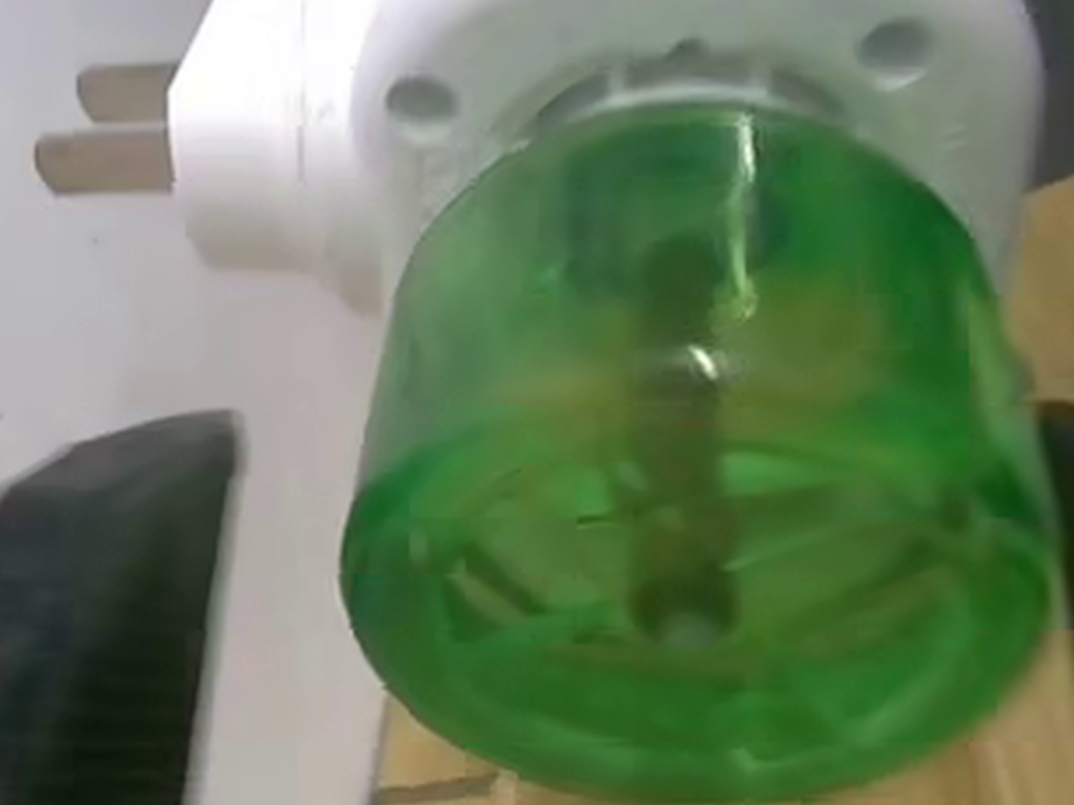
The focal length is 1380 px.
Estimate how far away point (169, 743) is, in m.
0.082
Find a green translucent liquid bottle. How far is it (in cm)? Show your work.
Position in the image: (767, 561)
Edges: (697, 106), (697, 799)
Span in pixels = 799 - 106 = 693 px
Actual span ≈ 4.6 cm
Depth = focal length * actual span / span in pixels = 1380 * 4.6 / 693 = 9.2 cm
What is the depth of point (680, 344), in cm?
8.0
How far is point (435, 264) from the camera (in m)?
0.091
